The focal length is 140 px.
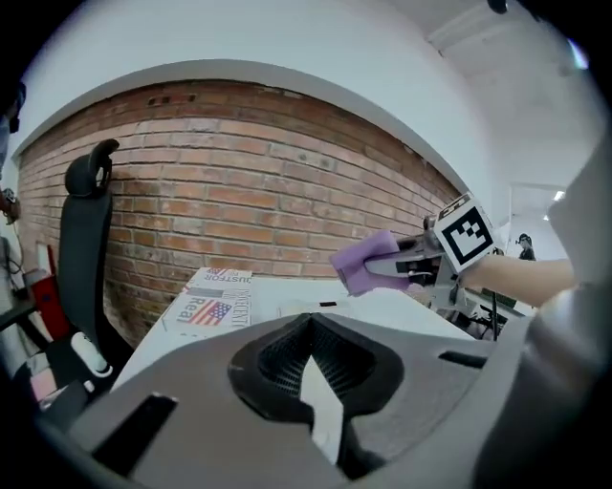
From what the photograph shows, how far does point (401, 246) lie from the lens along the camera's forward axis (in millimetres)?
231

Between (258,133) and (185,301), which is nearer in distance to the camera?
(185,301)

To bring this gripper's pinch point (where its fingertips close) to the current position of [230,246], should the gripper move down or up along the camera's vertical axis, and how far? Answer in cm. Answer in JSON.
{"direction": "up", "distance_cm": 4.1}

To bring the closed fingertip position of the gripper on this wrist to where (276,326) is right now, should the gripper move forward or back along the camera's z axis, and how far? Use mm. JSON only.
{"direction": "back", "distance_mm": 23}

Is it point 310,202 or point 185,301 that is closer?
point 185,301

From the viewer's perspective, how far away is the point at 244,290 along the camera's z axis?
34.4 cm

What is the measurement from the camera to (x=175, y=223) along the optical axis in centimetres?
38.9

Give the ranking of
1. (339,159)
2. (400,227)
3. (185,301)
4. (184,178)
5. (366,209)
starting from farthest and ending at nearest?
1. (400,227)
2. (366,209)
3. (339,159)
4. (184,178)
5. (185,301)

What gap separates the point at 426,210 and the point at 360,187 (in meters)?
0.531

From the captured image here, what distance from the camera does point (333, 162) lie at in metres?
0.502

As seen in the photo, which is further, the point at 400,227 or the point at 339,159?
the point at 400,227

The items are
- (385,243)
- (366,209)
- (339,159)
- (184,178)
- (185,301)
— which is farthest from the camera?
(366,209)

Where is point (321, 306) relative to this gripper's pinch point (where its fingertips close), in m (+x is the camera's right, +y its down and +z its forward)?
(0.021, 0.076, 0.172)

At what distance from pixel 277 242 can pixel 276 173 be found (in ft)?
0.785

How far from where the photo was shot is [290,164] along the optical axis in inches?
18.18

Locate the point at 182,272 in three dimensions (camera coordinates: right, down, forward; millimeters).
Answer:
(-457, 108, 425)

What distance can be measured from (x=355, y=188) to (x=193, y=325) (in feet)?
2.121

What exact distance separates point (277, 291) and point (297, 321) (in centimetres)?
36.8

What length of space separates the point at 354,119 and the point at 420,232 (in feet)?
2.310

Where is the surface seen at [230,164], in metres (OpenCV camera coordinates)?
(-0.251, -0.258, 0.407)

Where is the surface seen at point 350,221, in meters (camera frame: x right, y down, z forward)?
(0.176, -0.091, 0.574)

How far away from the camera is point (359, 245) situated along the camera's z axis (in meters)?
0.242

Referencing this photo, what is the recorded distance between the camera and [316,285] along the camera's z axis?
537 mm

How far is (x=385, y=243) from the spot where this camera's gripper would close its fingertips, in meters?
0.166

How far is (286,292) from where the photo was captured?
0.446 meters

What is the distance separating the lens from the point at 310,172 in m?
0.487

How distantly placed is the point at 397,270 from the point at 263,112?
610mm
